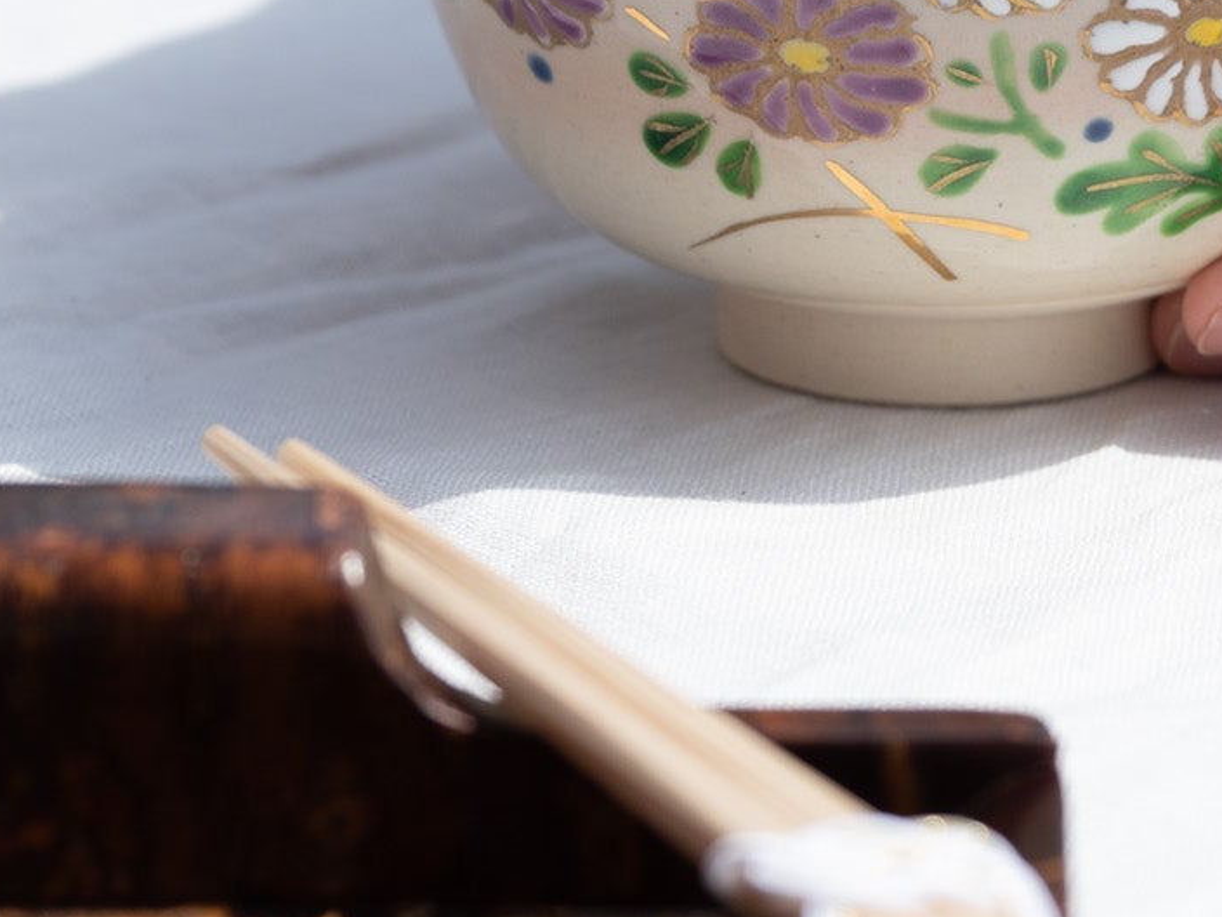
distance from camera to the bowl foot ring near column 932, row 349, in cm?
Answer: 60.5 centimeters.
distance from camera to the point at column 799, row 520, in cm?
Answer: 58.2 centimeters.
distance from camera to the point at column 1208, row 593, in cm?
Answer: 56.6 centimeters.
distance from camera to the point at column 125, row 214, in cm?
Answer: 65.7 centimeters.
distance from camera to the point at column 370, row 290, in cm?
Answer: 64.1 centimeters.
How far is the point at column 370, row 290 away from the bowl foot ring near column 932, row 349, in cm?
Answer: Around 7.1 centimeters, point to point.
